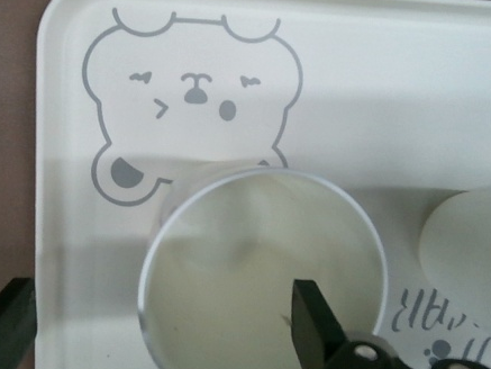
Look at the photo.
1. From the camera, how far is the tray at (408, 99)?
Its depth is about 22.0 cm.
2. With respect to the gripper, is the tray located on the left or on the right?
Hmm, right.
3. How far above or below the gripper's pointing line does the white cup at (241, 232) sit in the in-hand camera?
Jog 1.4 cm up.
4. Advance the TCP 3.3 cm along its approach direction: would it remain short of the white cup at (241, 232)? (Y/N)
Y
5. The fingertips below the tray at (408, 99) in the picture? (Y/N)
Y.
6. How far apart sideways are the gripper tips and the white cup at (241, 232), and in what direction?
That's 3.4 cm to the right.
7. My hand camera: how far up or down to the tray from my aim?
Approximately 7.7 cm up.
